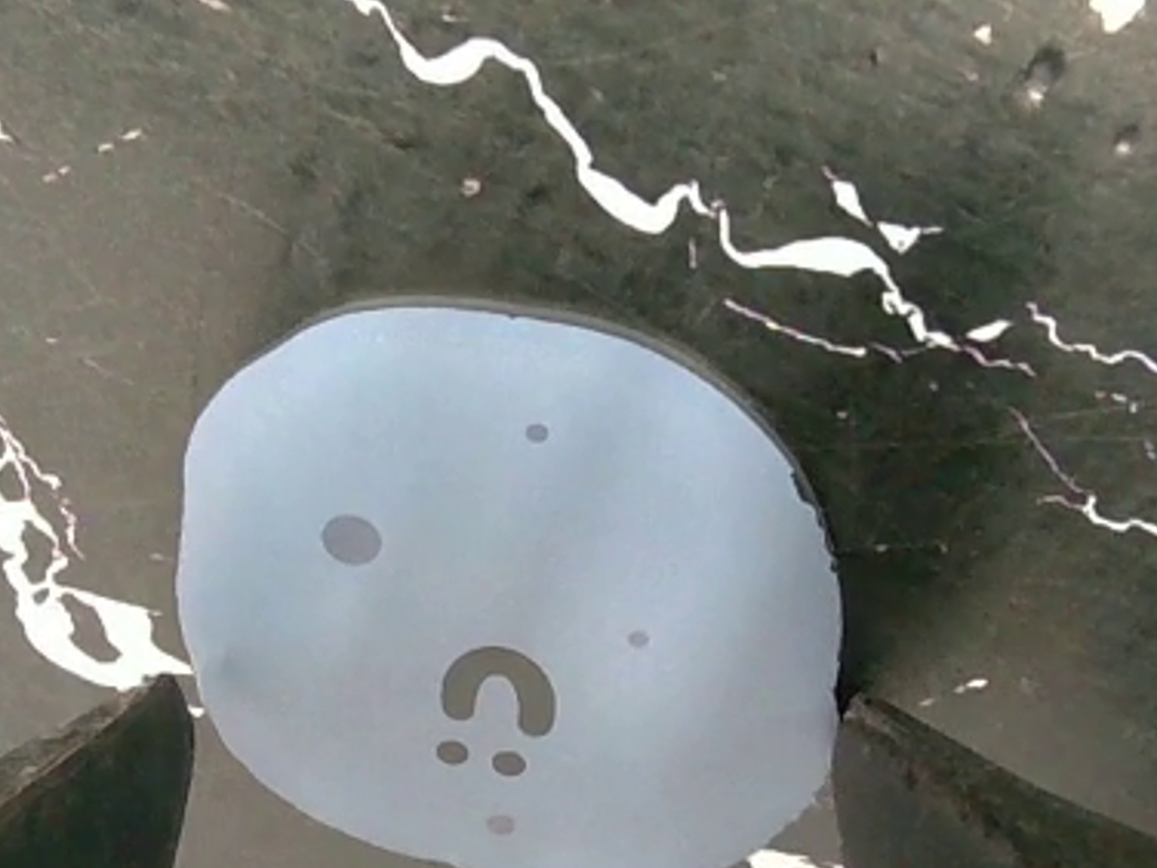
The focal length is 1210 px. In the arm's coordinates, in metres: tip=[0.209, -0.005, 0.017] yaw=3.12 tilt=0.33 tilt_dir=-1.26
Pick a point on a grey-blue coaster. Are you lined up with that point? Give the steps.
Grey-blue coaster: pixel (506, 632)
Going straight down, the gripper lands at: (506, 713)
Offset right in the picture: about 0.000 m
Offset up in the picture: about 0.012 m
Picture right, in the arm's axes = (cos(yaw), sin(yaw)) = (cos(3.12), sin(3.12)) = (-1.000, 0.022)
Picture up, in the arm's axes = (-sin(yaw), cos(yaw)) = (-0.022, -1.000)
Move = offset right * picture right + offset up * picture up = 0.000 * (-1.000, 0.022) + 0.012 * (-0.022, -1.000) = (0.000, -0.012) m
New position = tip + move = (0.209, -0.005) + (0.000, -0.012) = (0.209, -0.017) m
Length of the move = sqrt(0.000^2 + (-0.012)^2) = 0.012 m
Lined up (within 0.02 m)? 0.012 < 0.02, so yes
